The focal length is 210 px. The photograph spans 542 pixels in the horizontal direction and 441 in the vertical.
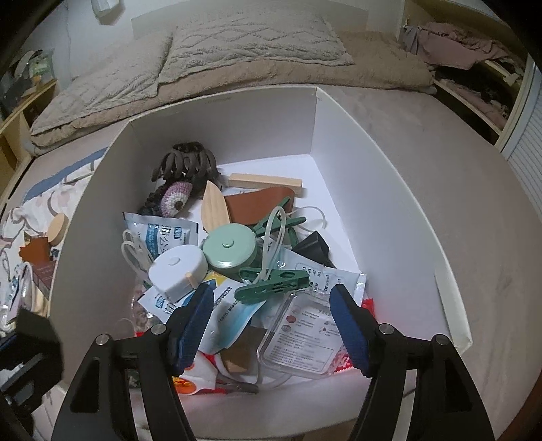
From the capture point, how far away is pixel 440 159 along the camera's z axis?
350 mm

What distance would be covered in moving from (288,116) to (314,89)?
53mm

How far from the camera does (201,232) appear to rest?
230 mm

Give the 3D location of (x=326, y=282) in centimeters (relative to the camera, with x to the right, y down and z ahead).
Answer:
(4.3, 3.9, 16.4)

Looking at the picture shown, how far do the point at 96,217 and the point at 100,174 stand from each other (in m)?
0.047

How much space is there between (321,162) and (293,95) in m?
0.101

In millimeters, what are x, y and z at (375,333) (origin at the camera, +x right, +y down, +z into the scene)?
(42, 41, 71)

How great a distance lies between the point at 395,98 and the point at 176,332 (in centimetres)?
84.6

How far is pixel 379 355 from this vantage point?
0.203 ft

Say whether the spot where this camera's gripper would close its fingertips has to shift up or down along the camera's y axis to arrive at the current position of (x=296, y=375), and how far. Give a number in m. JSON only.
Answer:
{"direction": "down", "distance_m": 0.086}

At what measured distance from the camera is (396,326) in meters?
0.139

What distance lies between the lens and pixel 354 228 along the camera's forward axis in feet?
0.697

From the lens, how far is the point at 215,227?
21.0cm

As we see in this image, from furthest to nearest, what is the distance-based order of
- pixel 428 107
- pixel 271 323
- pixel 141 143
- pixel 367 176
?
pixel 428 107 > pixel 141 143 > pixel 367 176 > pixel 271 323

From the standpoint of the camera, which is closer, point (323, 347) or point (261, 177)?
point (323, 347)

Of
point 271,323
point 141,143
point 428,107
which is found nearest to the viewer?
point 271,323

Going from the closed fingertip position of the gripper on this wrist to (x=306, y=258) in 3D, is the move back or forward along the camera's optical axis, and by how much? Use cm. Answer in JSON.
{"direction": "forward", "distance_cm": 4.1}

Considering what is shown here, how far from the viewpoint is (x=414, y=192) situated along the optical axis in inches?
11.47

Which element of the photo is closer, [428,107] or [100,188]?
[100,188]

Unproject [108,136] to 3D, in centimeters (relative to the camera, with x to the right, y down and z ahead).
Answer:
(-50.3, -29.6, 44.0)

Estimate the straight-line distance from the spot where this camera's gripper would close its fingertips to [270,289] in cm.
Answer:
0.8

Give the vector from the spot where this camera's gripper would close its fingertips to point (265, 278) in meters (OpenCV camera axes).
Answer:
(-0.006, -0.005, 0.015)

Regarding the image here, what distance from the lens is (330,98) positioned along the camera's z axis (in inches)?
7.76

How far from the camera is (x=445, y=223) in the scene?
0.843 ft

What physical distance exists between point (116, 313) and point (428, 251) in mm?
263

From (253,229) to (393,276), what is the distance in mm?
132
